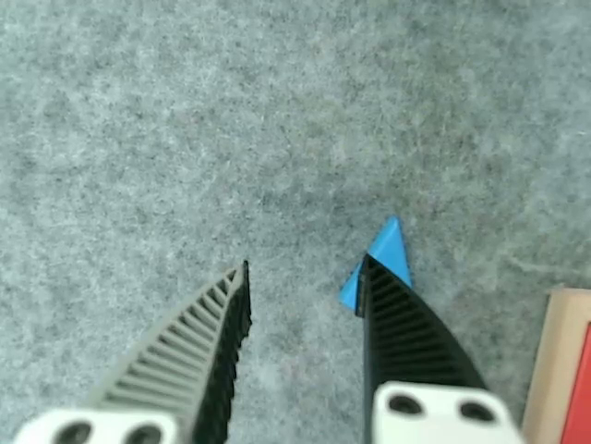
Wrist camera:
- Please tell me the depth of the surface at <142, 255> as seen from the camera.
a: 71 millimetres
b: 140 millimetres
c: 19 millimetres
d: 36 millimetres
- b
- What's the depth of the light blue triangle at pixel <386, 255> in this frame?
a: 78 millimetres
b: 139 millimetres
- b
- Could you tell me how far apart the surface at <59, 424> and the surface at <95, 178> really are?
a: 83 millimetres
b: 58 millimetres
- a
